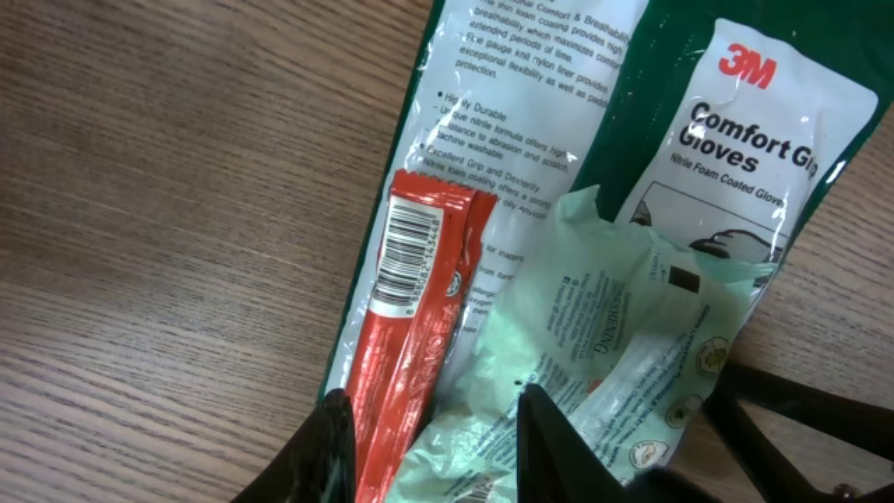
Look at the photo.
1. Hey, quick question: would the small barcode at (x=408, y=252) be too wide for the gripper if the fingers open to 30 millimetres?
no
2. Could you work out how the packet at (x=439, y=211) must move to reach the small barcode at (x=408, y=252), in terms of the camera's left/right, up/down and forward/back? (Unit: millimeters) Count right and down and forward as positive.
[-9, 11, 0]
